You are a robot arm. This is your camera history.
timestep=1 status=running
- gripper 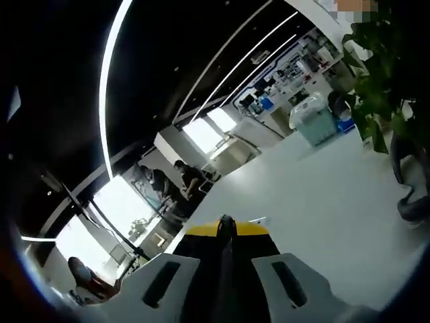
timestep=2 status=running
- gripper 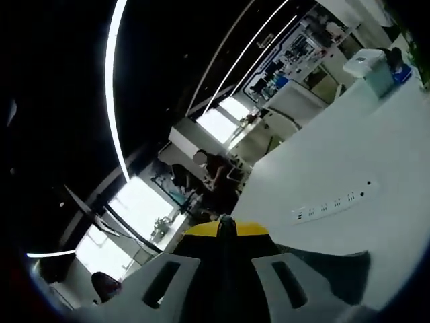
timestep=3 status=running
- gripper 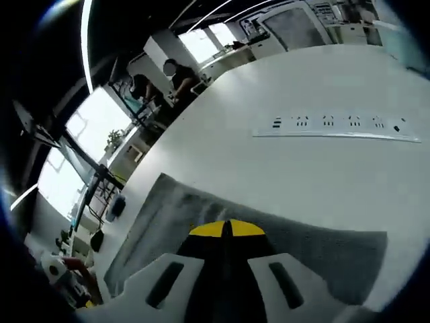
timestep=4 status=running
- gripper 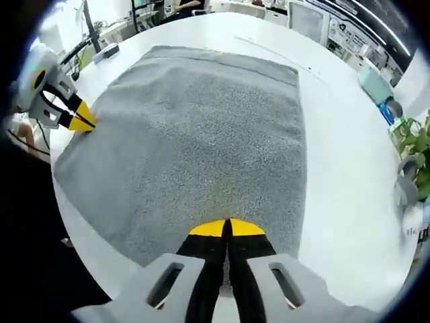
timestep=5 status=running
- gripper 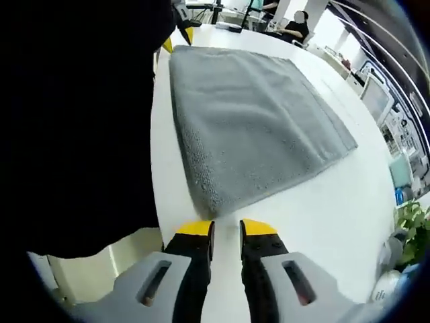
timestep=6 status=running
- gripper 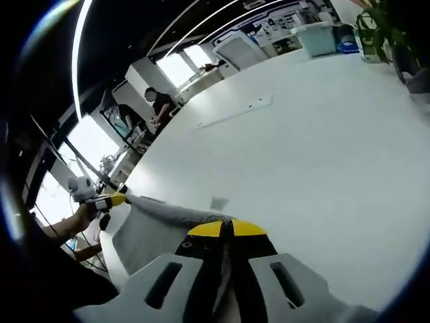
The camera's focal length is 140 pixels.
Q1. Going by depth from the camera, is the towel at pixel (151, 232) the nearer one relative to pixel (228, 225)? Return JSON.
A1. {"value": false}

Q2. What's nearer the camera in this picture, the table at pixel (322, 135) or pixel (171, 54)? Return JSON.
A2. {"value": "table at pixel (322, 135)"}

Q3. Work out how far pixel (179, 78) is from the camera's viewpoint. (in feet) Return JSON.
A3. {"value_ft": 15.3}

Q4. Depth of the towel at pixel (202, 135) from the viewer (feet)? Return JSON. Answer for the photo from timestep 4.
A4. {"value_ft": 0.5}

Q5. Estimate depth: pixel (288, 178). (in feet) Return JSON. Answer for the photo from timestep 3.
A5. {"value_ft": 0.5}

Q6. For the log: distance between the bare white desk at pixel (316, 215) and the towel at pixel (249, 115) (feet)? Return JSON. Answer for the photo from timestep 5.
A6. {"value_ft": 0.5}

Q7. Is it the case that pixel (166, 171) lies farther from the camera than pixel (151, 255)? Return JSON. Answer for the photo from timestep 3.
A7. {"value": true}

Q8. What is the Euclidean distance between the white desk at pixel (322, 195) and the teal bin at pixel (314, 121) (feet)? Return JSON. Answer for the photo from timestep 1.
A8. {"value_ft": 0.9}

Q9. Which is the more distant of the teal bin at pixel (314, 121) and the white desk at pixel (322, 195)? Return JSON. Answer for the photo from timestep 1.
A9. {"value": "teal bin"}

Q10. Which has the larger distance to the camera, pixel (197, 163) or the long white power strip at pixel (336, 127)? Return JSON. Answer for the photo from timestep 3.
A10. {"value": "pixel (197, 163)"}

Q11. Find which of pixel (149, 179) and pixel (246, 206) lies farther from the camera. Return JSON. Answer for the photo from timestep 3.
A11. {"value": "pixel (149, 179)"}

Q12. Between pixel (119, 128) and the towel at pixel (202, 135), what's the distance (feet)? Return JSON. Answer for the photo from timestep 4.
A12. {"value_ft": 0.4}

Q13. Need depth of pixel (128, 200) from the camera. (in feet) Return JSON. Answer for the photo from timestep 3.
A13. {"value_ft": 1.1}

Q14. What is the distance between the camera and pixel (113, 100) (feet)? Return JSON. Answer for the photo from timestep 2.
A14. {"value_ft": 4.6}

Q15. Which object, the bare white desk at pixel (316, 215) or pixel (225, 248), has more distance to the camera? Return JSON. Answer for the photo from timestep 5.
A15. {"value": "bare white desk at pixel (316, 215)"}

